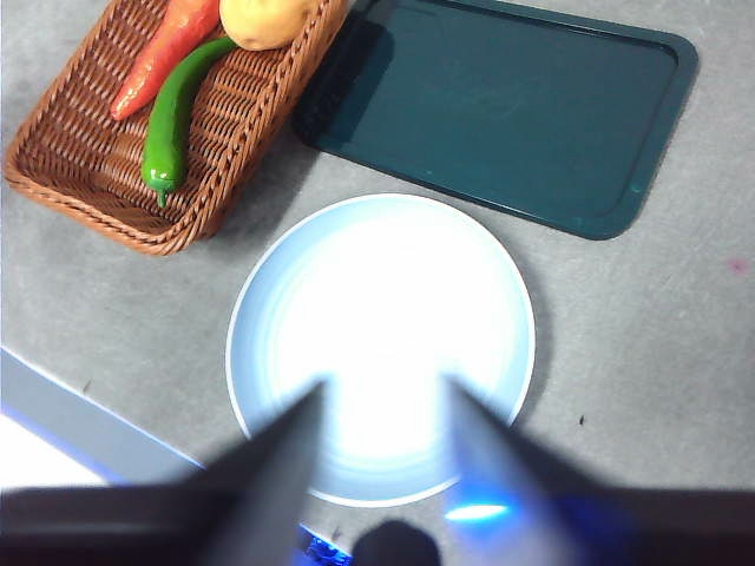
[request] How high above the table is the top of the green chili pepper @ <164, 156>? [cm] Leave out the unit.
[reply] 4.4
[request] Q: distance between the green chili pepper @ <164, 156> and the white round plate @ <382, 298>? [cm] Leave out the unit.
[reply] 19.5
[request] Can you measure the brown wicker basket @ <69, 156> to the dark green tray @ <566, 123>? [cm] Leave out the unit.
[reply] 39.1
